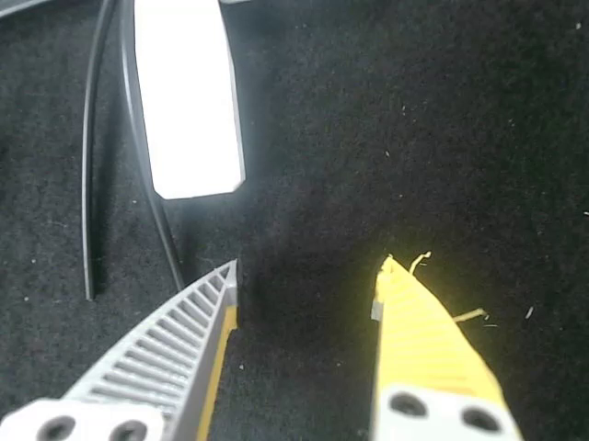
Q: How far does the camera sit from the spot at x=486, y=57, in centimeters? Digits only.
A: 12.6
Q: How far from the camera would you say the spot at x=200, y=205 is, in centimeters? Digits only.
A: 13.1
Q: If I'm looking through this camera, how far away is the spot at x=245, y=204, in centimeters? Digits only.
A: 13.1
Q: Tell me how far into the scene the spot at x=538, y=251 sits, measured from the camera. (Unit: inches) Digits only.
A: 5.2
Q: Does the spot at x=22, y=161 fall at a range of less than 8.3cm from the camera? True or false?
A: false
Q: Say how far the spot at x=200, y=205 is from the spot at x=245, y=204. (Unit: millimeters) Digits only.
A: 14
